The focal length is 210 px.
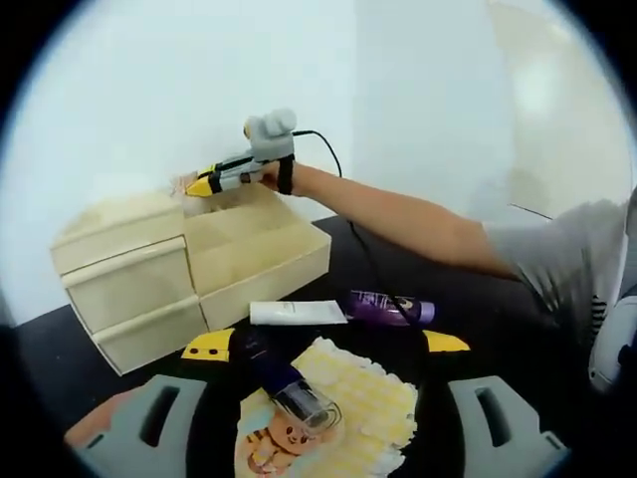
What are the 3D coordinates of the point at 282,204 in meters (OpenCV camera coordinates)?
(-0.074, -0.063, 0.376)

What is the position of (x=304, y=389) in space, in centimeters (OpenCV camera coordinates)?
(-1.1, 9.3, 10.5)

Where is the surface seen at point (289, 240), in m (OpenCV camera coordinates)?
(-0.052, 0.002, 0.322)

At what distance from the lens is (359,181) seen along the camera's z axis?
70.0cm

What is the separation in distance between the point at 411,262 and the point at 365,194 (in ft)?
0.606

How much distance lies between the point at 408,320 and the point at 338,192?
8.25 inches

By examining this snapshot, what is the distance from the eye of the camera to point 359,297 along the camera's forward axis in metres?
0.241

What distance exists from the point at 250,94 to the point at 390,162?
45.6 cm

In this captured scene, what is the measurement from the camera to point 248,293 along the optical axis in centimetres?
22.6

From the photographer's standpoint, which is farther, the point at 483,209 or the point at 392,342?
the point at 483,209

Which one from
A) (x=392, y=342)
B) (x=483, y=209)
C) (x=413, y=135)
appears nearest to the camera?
(x=392, y=342)

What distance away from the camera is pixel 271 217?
355mm

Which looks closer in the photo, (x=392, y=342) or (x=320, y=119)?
(x=392, y=342)

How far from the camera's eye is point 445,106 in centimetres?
44.1

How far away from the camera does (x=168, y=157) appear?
0.899ft

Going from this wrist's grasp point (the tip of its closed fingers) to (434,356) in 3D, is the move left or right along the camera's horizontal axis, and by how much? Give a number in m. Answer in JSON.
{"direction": "right", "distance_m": 0.053}

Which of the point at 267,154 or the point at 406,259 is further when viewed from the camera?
the point at 406,259

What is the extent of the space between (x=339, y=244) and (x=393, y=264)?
134 millimetres

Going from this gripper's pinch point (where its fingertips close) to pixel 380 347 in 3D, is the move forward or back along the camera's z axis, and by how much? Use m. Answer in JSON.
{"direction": "forward", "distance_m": 0.078}

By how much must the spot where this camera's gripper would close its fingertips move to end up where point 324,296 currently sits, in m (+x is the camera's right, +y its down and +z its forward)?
(0.006, 0.030, 0.164)

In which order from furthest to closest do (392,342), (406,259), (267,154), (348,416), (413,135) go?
(413,135), (406,259), (267,154), (392,342), (348,416)

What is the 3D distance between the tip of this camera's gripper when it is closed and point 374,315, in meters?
0.127

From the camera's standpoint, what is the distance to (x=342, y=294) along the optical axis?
295mm

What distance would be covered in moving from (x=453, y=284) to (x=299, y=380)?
32.4cm

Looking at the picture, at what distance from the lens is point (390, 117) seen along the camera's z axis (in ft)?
1.835

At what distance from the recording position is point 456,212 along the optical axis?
523 mm

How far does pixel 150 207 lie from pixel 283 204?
254 mm
